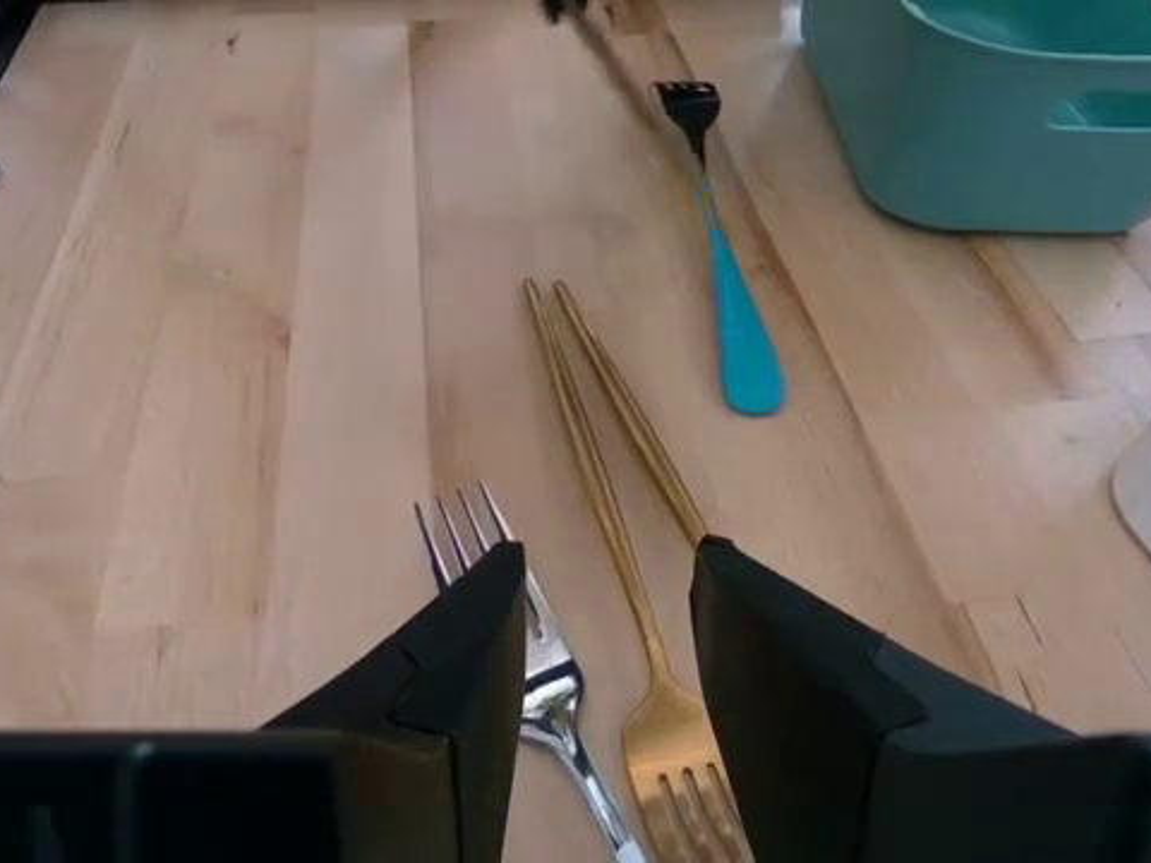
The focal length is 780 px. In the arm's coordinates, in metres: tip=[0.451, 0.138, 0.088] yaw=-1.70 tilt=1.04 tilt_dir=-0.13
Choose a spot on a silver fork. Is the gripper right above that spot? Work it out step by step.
Silver fork: pixel (550, 689)
Going straight down, the gripper lands at: (590, 769)
Offset right in the picture ≈ -0.010 m
Offset up in the picture ≈ 0.019 m
Picture right, in the arm's axes = (cos(yaw), sin(yaw)) = (cos(-1.70), sin(-1.70)) = (-0.129, -0.992)
Picture up, in the arm's axes = (-sin(yaw), cos(yaw)) = (0.992, -0.129)
Move = offset right · picture right + offset up · picture up = -0.010 · (-0.129, -0.992) + 0.019 · (0.992, -0.129) = (0.020, 0.007) m
Goal = tip + move = (0.451, 0.138) + (0.020, 0.007) = (0.471, 0.145) m
Length of the move = √(0.020² + 0.007²) = 0.021 m
Lined up (within 0.02 m)? 0.021 ≥ 0.02, so no
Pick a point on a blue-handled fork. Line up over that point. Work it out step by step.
Blue-handled fork: pixel (727, 274)
Going straight down, the gripper lands at: (590, 769)
Offset right in the picture ≈ 0.058 m
Offset up in the picture ≈ 0.176 m
Picture right, in the arm's axes = (cos(yaw), sin(yaw)) = (cos(-1.70), sin(-1.70)) = (-0.129, -0.992)
Picture up, in the arm's axes = (-sin(yaw), cos(yaw)) = (0.992, -0.129)
Move = offset right · picture right + offset up · picture up = 0.058 · (-0.129, -0.992) + 0.176 · (0.992, -0.129) = (0.167, -0.080) m
Goal = tip + move = (0.451, 0.138) + (0.167, -0.080) = (0.618, 0.058) m
Length of the move = √(0.167² + (-0.080)²) = 0.185 m
Already lined up (within 0.02 m)? 0.185 ≥ 0.02, so no
